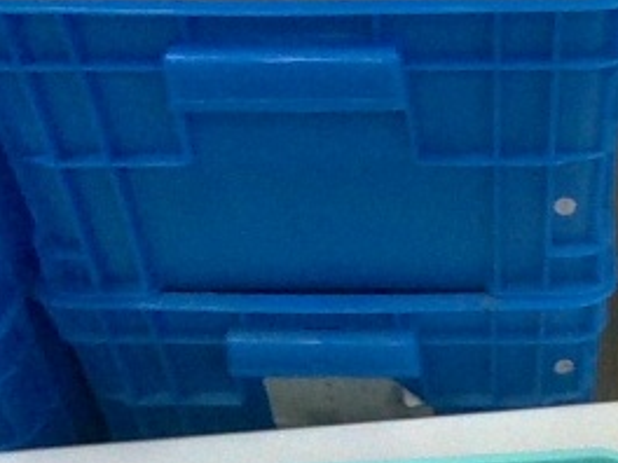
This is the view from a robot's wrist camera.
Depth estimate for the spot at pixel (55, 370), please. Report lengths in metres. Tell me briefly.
0.57 metres or so.
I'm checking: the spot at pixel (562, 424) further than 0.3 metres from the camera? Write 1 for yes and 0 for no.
1
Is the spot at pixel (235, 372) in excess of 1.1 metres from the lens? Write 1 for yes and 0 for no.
0
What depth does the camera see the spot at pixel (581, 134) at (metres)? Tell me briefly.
It's about 0.44 metres away.
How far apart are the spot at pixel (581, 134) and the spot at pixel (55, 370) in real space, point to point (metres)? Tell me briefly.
0.33 metres or so.
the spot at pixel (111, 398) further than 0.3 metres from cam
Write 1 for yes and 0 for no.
1
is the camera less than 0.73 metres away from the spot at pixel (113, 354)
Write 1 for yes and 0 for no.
1
